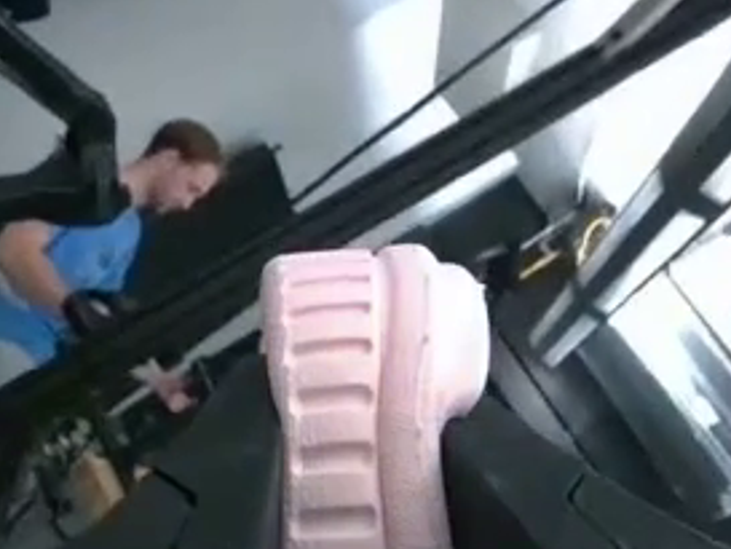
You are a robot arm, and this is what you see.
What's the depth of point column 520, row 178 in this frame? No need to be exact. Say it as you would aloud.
three hundred seventy-eight centimetres

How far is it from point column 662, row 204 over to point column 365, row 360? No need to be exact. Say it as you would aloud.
two hundred twelve centimetres

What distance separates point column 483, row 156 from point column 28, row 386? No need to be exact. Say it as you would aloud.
forty-one centimetres

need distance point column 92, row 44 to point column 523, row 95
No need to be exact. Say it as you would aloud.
three hundred eighteen centimetres

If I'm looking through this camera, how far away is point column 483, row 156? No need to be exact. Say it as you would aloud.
seventy centimetres

